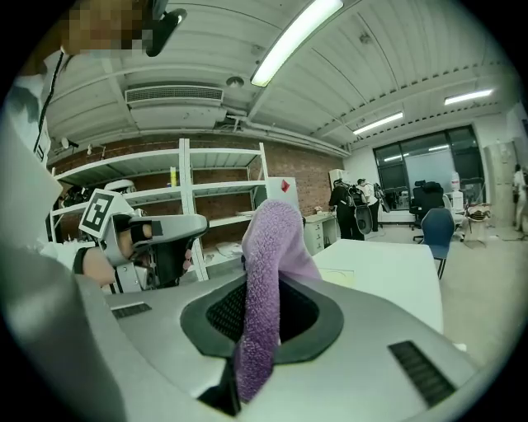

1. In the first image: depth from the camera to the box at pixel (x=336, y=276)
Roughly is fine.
36 centimetres
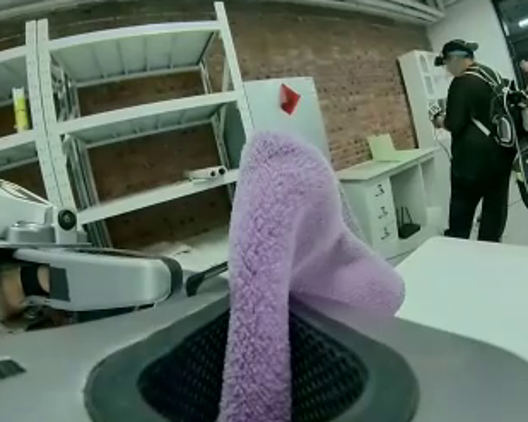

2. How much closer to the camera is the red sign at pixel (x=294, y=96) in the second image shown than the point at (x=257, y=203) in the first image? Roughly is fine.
61 centimetres
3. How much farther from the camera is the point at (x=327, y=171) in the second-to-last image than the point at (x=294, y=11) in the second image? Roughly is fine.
138 centimetres
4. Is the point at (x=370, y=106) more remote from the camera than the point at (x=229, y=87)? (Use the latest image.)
yes
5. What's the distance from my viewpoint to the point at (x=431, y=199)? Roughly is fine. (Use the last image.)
259 centimetres
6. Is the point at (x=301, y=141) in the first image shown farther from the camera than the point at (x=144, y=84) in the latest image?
yes
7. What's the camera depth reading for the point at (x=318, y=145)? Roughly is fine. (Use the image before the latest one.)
300 centimetres
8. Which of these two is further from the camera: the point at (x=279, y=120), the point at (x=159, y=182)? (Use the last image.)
the point at (x=159, y=182)
